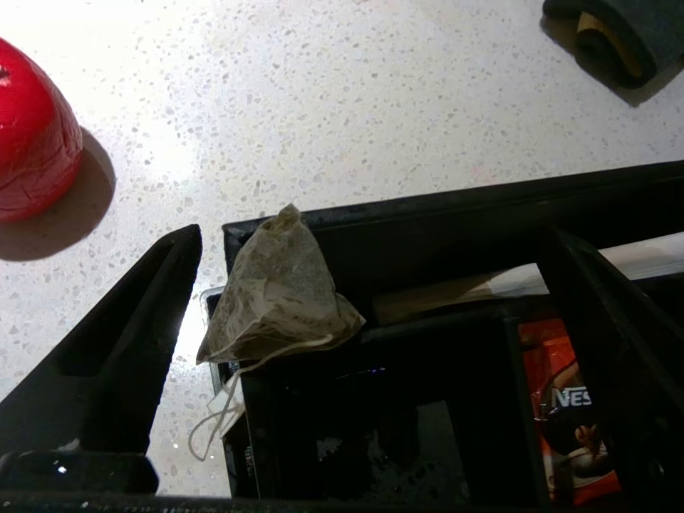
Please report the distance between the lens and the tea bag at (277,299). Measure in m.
0.109 metres from the camera.
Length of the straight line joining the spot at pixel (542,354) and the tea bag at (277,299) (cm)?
Approximately 10.9 centimetres.
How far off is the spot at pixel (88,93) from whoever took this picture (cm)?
It's 25.3 centimetres away.
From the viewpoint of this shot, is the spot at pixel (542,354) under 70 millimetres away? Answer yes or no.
no
